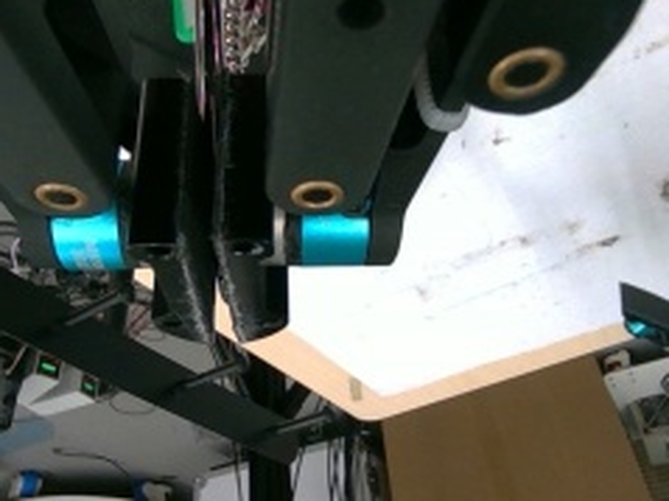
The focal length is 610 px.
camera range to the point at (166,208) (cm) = 8.2
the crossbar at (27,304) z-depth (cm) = 22.1
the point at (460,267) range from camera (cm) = 53.3
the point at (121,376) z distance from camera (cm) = 24.9
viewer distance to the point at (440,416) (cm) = 209.5
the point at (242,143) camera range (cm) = 8.7
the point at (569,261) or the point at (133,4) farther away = point at (569,261)
